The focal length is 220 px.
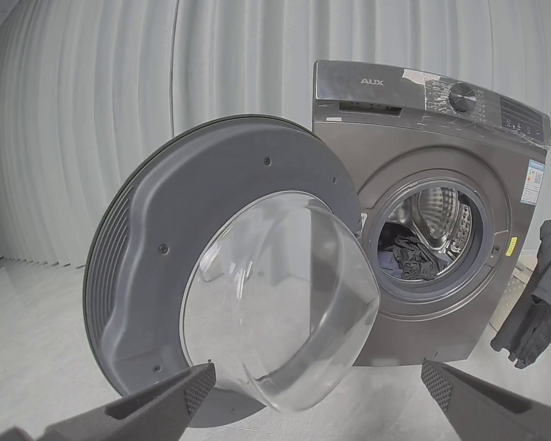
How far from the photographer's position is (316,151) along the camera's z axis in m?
0.273

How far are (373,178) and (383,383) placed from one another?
62.0cm

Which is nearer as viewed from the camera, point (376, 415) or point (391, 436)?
point (391, 436)

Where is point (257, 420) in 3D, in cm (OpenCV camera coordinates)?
(-7.2, 54.1, 46.1)

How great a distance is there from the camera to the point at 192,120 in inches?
37.19

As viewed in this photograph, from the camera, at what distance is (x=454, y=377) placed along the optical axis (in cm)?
5.3

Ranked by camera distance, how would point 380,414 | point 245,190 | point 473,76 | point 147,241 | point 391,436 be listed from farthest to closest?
point 473,76 → point 380,414 → point 391,436 → point 245,190 → point 147,241

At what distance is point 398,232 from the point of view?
695mm

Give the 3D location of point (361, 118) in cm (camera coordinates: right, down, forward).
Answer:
(15.6, -20.0, 38.7)

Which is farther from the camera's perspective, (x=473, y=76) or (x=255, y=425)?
(x=473, y=76)

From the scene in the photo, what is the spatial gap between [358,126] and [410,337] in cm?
58.4

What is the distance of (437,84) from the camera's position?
33.0cm

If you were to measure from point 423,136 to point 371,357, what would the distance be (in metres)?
0.631

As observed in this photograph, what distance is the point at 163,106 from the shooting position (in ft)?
2.953

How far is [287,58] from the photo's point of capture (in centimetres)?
80.5

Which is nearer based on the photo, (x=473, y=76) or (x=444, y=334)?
(x=444, y=334)

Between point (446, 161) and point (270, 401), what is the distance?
0.519 meters

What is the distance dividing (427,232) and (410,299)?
0.338m

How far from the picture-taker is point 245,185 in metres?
0.212

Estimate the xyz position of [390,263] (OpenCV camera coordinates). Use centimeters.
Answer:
(36.2, 12.9, 62.6)

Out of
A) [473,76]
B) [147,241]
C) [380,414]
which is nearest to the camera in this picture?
[147,241]

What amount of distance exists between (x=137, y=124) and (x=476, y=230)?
1355 mm

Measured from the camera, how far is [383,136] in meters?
0.386
